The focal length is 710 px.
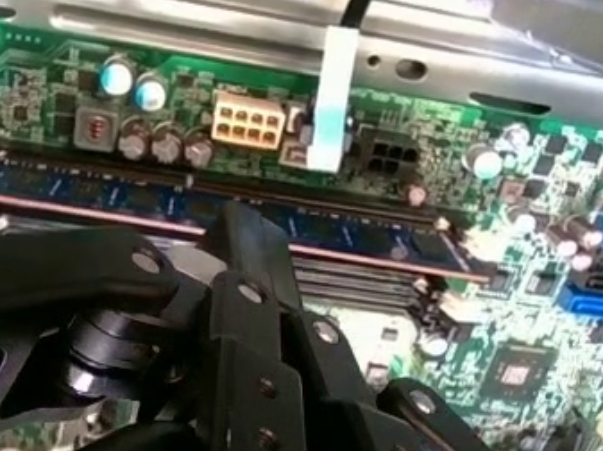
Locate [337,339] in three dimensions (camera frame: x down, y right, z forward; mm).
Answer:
(20, 6, 124)

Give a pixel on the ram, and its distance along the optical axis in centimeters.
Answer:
(360, 222), 20.5 centimeters

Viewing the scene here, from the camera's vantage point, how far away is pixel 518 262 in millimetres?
236

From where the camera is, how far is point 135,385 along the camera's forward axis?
107 millimetres

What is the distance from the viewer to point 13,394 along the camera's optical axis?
10.0 centimetres

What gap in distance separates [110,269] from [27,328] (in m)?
0.016

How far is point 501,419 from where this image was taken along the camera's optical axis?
0.866ft

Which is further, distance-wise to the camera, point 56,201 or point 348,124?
point 348,124

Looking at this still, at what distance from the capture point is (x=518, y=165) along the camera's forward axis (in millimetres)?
222

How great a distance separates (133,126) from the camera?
0.190 metres

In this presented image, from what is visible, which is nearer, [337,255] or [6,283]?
[6,283]

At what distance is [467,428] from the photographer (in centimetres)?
11.6

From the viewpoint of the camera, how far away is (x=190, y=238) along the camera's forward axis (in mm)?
175

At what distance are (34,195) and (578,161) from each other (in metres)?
0.159

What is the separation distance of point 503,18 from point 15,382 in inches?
6.42

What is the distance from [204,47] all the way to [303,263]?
0.070 meters

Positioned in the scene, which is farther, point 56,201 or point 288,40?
point 288,40

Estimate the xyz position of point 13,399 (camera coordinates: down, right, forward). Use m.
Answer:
(0.026, -0.043, 0.100)
